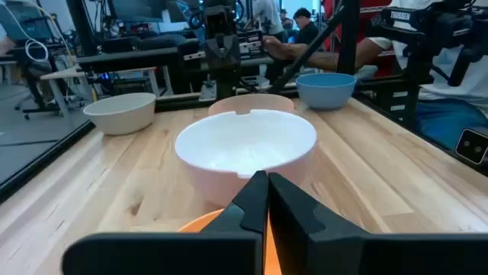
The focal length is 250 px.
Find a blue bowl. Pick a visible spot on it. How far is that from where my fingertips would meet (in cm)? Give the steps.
Where the fingertips would meet: at (269, 183), depth ~ 11.0 cm
Blue bowl: at (325, 88), depth ~ 58.4 cm
Ahead = object depth - fingertip depth = 58.4 - 11.0 = 47.4 cm
Right of the fingertips ~ 17.9 cm
Down from the fingertips ~ -14.0 cm
Distance = sqrt(ahead**2 + right**2 + down**2) = sqrt(47.4**2 + 17.9**2 + (-14.0)**2) = 52.6 cm
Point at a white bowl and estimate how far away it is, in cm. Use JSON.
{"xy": [120, 114], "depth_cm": 55.8}
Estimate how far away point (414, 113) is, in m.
0.810
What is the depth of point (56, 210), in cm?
36.1
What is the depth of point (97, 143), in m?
0.572
